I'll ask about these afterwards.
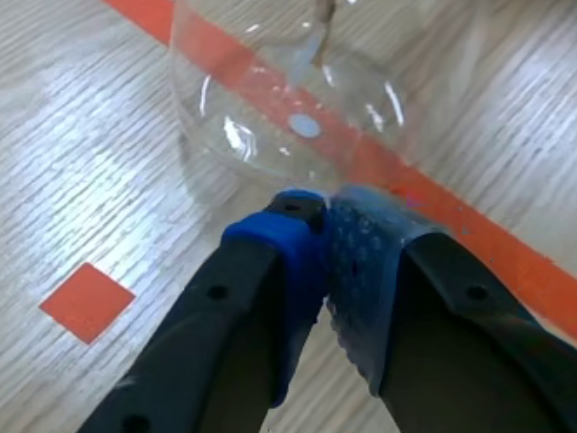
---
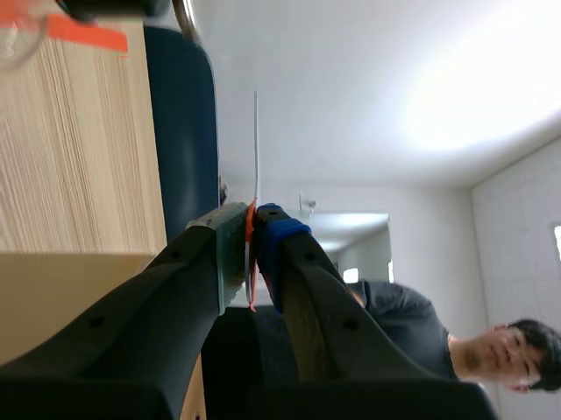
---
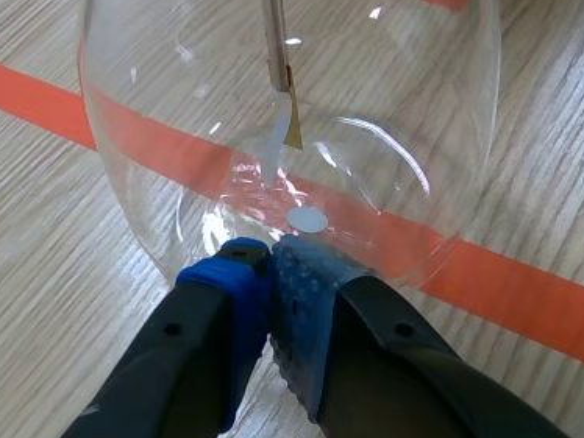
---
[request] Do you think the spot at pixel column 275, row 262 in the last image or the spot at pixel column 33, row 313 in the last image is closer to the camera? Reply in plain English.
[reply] It looks like the spot at pixel column 275, row 262 in the last image is nearer.
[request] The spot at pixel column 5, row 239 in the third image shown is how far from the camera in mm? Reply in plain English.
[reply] 193 mm.
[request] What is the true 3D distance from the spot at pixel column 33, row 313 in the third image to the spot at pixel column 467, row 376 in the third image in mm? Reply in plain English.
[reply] About 137 mm, straight-line.
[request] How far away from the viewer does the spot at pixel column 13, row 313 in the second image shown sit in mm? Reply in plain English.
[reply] That's 153 mm.
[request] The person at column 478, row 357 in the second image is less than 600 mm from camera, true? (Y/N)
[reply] N
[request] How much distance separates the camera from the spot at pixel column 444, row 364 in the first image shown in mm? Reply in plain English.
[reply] Close to 98 mm.
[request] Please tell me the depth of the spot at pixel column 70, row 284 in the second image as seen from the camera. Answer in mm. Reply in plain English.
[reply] 175 mm from the camera.
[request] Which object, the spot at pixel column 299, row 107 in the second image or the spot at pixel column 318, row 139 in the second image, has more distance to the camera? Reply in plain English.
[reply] The spot at pixel column 318, row 139 in the second image, by depth.
